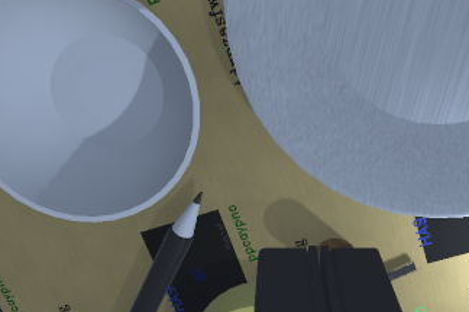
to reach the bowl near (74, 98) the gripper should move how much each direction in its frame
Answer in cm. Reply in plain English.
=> About 12.0 centimeters left, 1.6 centimeters up and 14.1 centimeters forward.
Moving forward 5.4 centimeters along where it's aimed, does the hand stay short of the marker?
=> Yes
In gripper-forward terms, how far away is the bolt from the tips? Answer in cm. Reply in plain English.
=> Approx. 13.1 centimeters.
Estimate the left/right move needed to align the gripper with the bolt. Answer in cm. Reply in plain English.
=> 6.2 centimeters right.
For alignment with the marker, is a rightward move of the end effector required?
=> No
